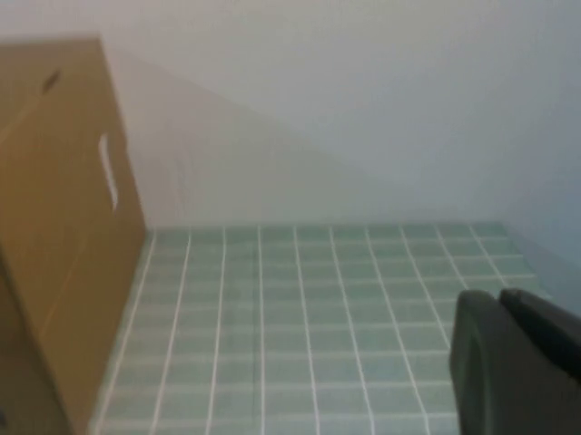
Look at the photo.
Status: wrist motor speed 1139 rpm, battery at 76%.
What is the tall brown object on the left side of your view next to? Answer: It is next to the green surface with pale grid lines.
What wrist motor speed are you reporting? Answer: My wrist motor speed is 1139 rpm.
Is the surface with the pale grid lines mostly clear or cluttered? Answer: Mostly clear
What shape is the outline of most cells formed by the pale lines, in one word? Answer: Rectangular
In three-dimensional space, how far apart are the wall at pixel <363, 91> and the spot at pixel <217, 104>? No need to be exact. Answer: 17 centimetres
